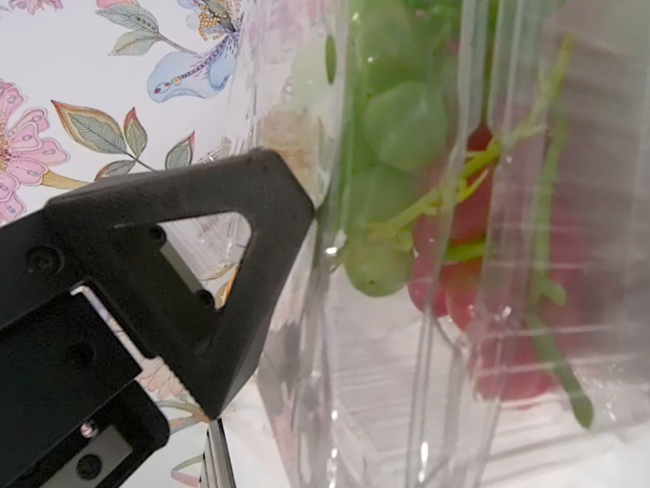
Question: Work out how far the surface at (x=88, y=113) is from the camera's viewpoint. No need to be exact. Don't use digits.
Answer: sixty-eight centimetres

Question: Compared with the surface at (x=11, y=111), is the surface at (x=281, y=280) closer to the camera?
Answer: yes

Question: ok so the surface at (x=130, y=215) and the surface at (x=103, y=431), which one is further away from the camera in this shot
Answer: the surface at (x=103, y=431)

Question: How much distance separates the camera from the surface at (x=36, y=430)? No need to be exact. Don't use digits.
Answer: fourteen centimetres

